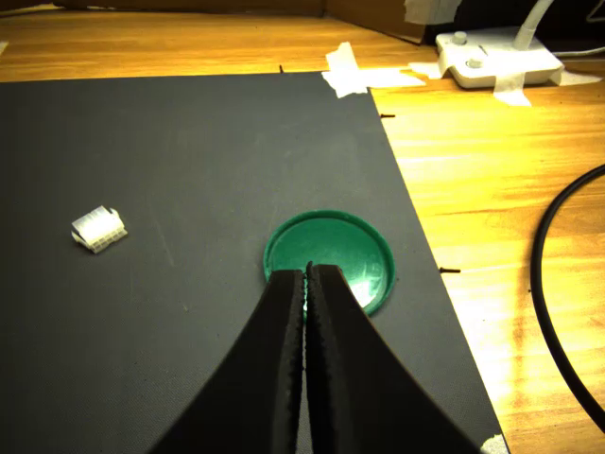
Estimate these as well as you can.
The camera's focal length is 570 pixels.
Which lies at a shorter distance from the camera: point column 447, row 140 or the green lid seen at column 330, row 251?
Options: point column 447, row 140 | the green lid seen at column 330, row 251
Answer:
the green lid seen at column 330, row 251
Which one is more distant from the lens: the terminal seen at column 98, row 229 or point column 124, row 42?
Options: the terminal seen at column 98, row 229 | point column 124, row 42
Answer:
point column 124, row 42
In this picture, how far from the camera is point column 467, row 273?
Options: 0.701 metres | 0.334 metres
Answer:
0.334 metres
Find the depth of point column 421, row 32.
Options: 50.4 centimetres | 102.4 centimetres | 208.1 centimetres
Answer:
50.4 centimetres
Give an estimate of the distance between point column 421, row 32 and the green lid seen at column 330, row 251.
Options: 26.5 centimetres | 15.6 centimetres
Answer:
26.5 centimetres
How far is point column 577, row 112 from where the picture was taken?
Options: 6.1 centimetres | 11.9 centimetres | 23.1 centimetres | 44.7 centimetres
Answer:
44.7 centimetres
